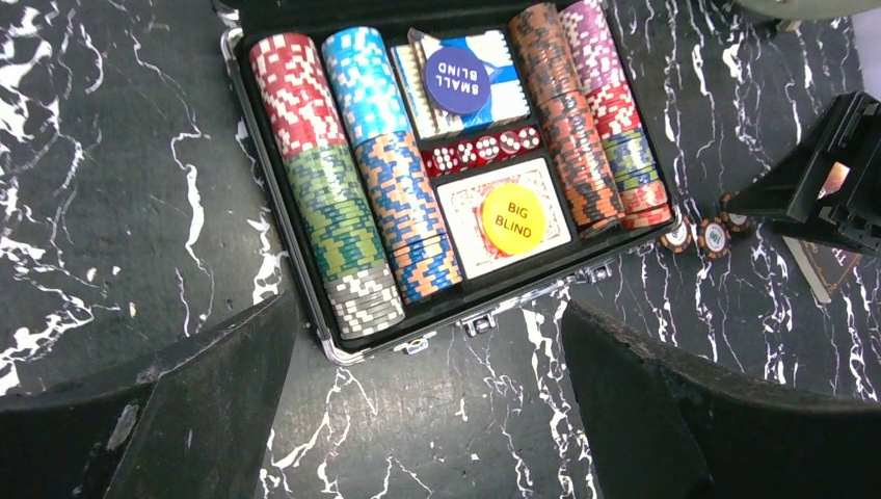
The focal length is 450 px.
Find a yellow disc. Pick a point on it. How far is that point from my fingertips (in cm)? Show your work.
Where the fingertips would meet: pixel (425, 307), depth ≈ 14.9 cm
Yellow disc: pixel (512, 212), depth ≈ 30.5 cm
Ahead = object depth − fingertip depth = 30.5 − 14.9 = 15.6 cm
Right of the fingertips ≈ 5.7 cm
Down from the fingertips ≈ -4.6 cm
Straight-line distance = √(ahead² + right² + down²) = √(15.6² + 5.7² + (-4.6)²) = 17.2 cm
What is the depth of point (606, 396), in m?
0.111
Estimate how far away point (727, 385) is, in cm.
7.7
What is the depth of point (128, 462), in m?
0.068
